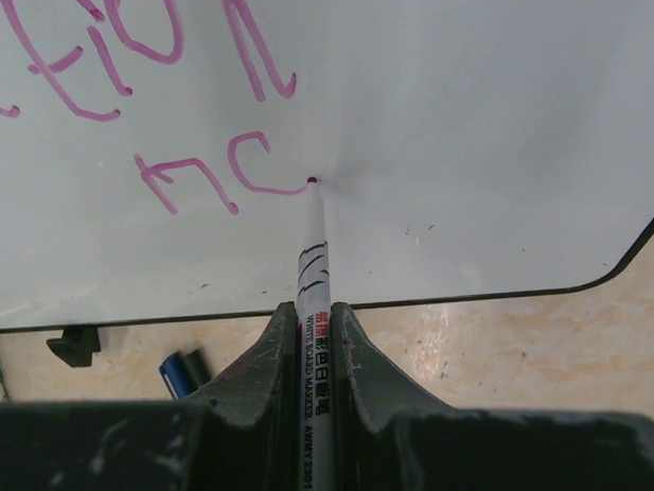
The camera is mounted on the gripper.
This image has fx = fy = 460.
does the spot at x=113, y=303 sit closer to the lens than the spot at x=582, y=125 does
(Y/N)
N
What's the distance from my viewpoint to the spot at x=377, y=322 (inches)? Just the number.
11.4
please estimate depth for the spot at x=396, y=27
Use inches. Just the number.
4.9
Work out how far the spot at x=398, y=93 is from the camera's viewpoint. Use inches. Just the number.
5.6
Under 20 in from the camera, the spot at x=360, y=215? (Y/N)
Y
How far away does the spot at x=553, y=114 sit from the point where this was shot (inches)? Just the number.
5.9
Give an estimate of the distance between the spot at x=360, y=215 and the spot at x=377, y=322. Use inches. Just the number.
4.5
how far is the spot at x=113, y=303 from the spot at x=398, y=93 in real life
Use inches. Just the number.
7.7
